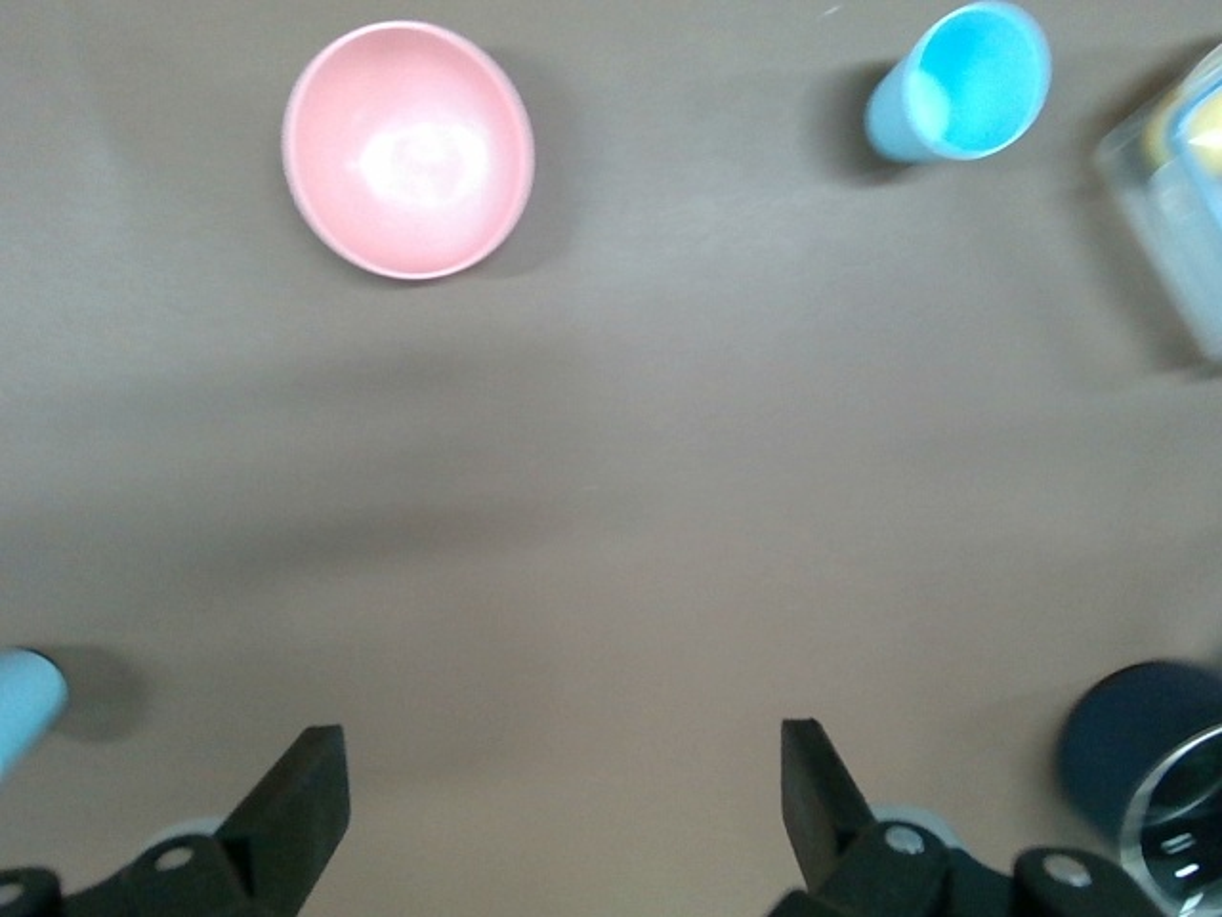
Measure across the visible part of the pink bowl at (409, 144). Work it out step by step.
Real size ≈ 13.6 cm
Edges: (283, 149), (533, 149)
Apparent size = 533 − 283 = 250 px
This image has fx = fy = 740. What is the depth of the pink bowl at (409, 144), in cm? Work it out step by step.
Distance = focal length × real size ÷ apparent size = 740 × 13.6 ÷ 250 = 40.3 cm
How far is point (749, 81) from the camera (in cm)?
46.0
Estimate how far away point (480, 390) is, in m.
0.494
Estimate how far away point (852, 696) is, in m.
0.567
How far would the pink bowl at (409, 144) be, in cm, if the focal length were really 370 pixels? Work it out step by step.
Distance = focal length × real size ÷ apparent size = 370 × 13.6 ÷ 250 = 20.1 cm
